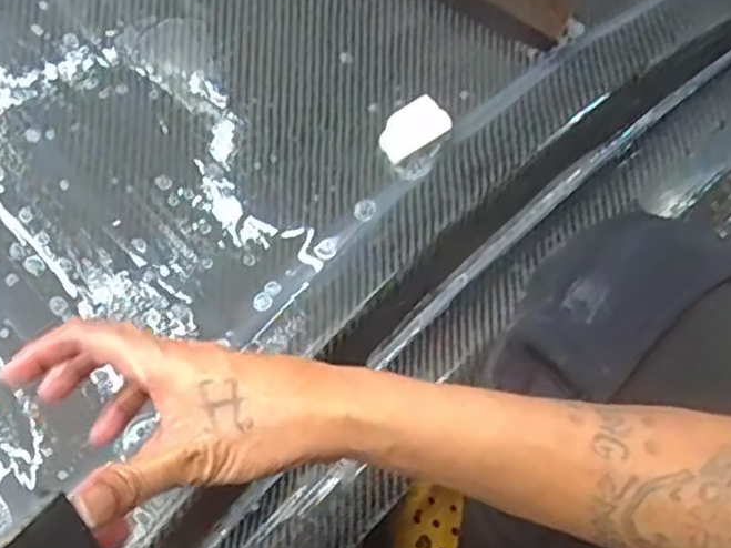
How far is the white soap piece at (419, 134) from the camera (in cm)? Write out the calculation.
Edges: (380, 150), (443, 108)
Real span ≈ 5.2 cm
Span in the image = sqrt((443 - 380)^2 + (150 - 108)^2) = 76 px
Focal length ≈ 790 px
Depth = focal length * real span / span in the image = 790 * 5.2 / 76 = 54.1 cm
